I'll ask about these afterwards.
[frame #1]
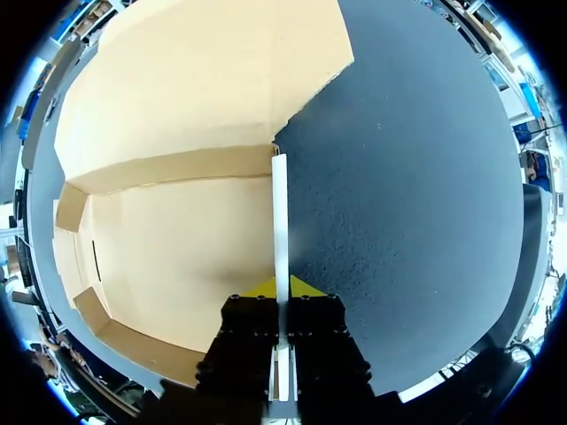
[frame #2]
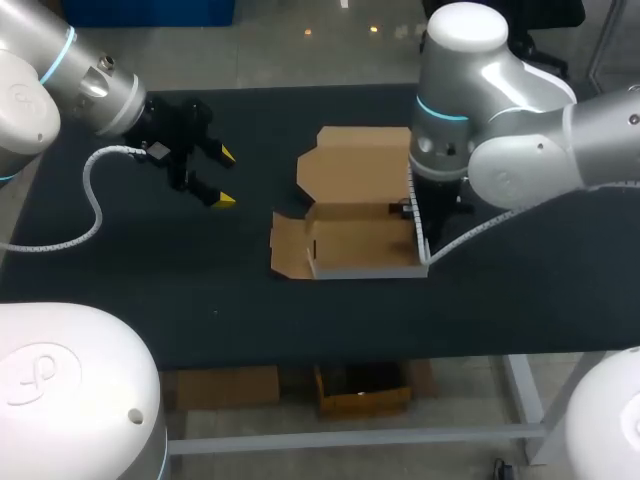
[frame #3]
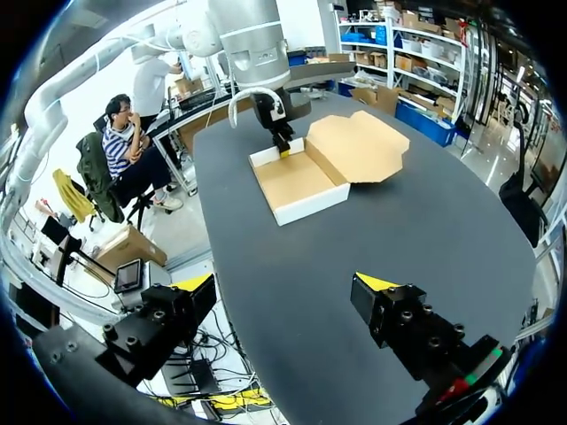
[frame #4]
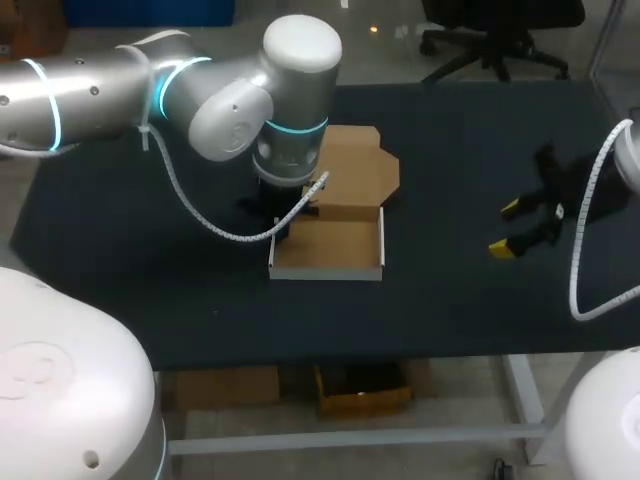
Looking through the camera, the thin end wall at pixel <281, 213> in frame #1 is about 7.1 centimetres away.
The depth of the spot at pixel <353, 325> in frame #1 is 11.3 centimetres.
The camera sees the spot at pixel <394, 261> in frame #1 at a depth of 11.2 centimetres.
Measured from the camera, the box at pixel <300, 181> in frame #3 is 38.9 centimetres away.
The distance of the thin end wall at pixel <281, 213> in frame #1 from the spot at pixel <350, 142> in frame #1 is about 7.5 centimetres.
